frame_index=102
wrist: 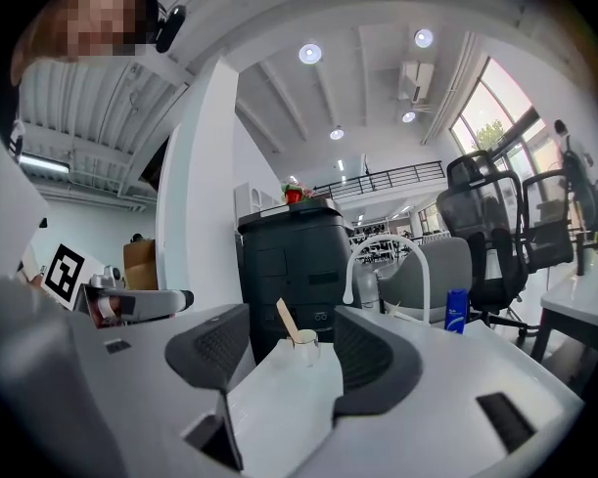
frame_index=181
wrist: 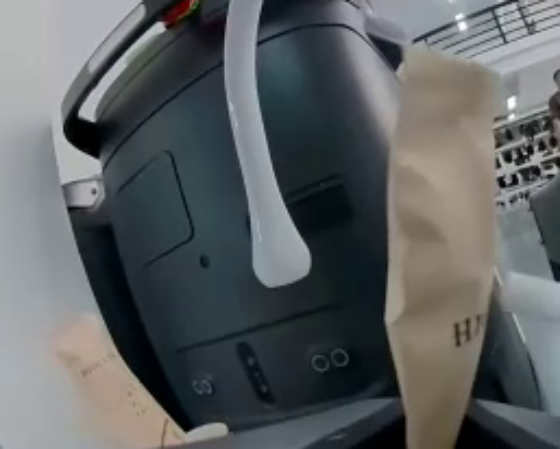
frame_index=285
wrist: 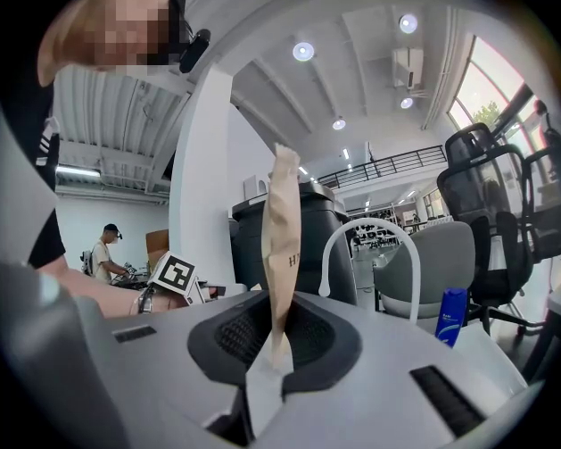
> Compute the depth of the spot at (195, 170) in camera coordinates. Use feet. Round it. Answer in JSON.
{"estimate_ft": 2}
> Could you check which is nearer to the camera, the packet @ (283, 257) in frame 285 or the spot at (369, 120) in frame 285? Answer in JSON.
{"estimate": "packet @ (283, 257) in frame 285"}
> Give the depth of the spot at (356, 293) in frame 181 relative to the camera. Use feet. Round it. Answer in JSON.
{"estimate_ft": 1}
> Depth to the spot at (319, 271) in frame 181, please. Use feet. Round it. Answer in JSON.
{"estimate_ft": 1}
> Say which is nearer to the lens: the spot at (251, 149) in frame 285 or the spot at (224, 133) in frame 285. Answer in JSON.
{"estimate": "spot at (224, 133) in frame 285"}
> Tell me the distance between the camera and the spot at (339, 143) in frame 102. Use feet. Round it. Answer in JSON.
{"estimate_ft": 17}
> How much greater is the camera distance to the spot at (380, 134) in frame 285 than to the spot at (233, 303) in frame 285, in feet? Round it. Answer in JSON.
{"estimate_ft": 13}
